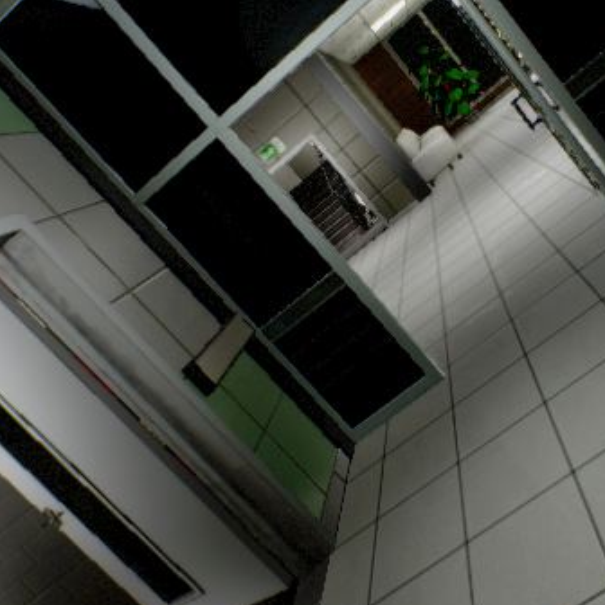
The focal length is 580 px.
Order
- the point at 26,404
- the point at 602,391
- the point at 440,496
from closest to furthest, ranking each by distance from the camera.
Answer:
1. the point at 602,391
2. the point at 440,496
3. the point at 26,404

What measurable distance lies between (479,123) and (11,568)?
40.8 feet

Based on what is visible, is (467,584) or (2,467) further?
(2,467)

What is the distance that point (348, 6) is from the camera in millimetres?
2930

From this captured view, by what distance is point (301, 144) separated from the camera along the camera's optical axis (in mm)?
10022

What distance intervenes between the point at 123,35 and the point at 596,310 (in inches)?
117

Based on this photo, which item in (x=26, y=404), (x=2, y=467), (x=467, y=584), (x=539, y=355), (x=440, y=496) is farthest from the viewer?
(x=2, y=467)

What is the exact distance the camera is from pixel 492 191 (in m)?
6.56

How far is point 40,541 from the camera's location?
4457 millimetres

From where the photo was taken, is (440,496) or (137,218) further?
(137,218)

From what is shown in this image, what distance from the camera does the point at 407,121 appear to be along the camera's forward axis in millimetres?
15324

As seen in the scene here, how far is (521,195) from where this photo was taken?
551 centimetres

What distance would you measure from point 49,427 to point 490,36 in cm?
298

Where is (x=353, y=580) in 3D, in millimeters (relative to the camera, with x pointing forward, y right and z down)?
(2700, 255, 1195)

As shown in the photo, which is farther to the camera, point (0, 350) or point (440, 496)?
point (0, 350)

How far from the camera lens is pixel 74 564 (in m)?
4.47

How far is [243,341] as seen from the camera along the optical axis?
3.53 m

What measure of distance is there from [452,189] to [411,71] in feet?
26.0

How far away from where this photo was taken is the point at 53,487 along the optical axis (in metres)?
3.40

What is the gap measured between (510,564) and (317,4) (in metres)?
2.78

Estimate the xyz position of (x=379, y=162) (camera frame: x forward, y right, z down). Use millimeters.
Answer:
(9885, 1390, -2500)

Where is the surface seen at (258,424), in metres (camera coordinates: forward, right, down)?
(3.24, -0.20, 0.62)

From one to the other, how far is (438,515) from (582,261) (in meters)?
1.79
